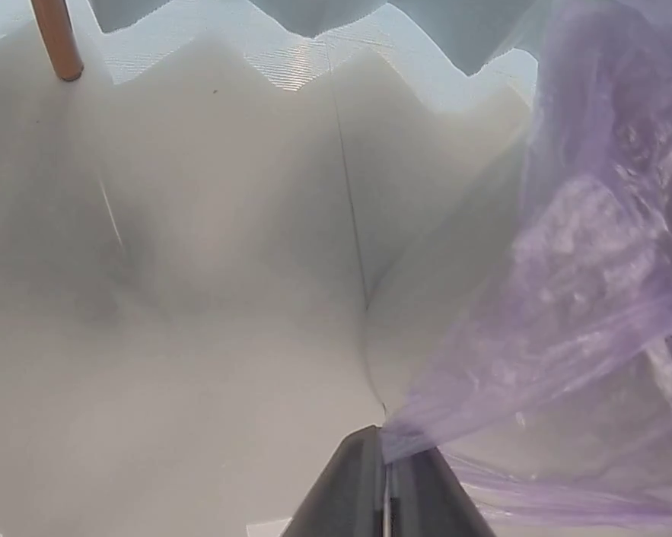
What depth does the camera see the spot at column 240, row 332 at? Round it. 0.29 metres
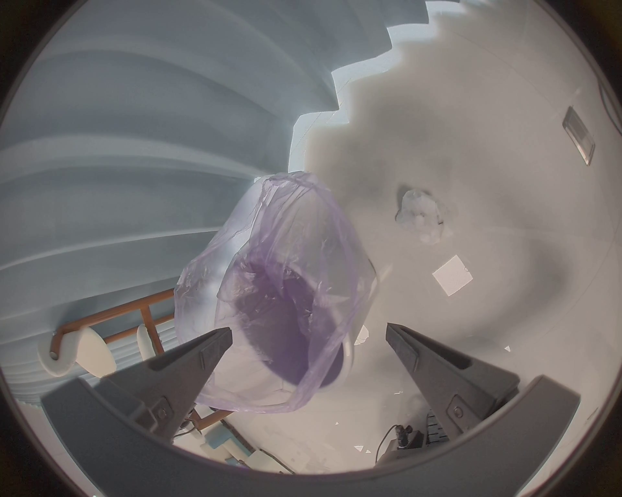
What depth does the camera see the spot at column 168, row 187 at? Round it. 0.30 metres
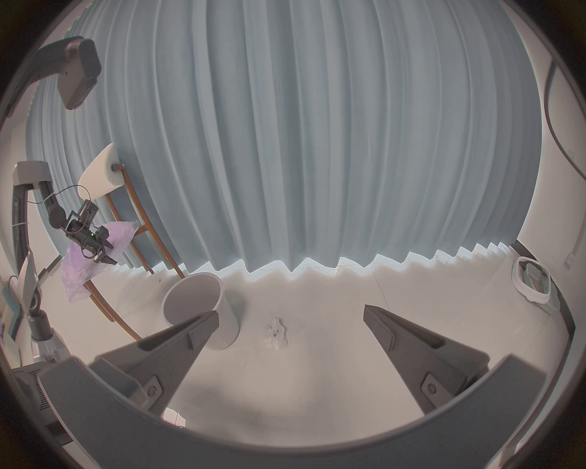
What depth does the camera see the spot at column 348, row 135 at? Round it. 0.46 metres
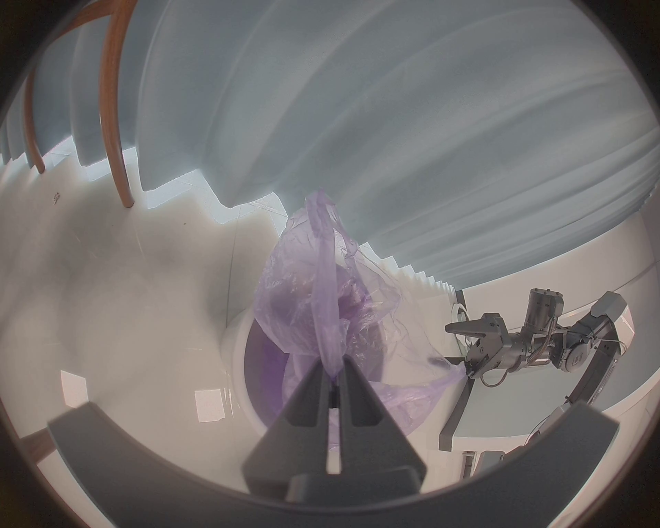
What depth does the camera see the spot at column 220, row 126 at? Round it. 0.25 metres
